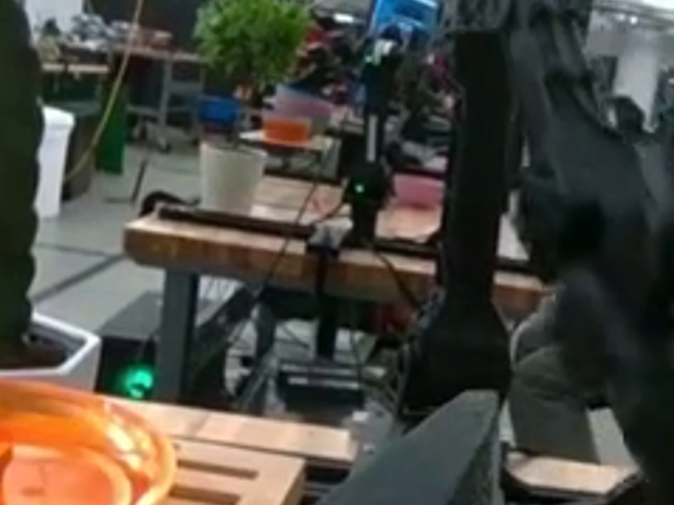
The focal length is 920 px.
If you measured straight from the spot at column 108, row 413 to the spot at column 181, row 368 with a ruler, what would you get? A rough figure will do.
Estimated: 1.54 m.
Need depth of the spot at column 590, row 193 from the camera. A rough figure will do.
0.47 m or so.
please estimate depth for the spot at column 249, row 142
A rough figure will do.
2.11 m.
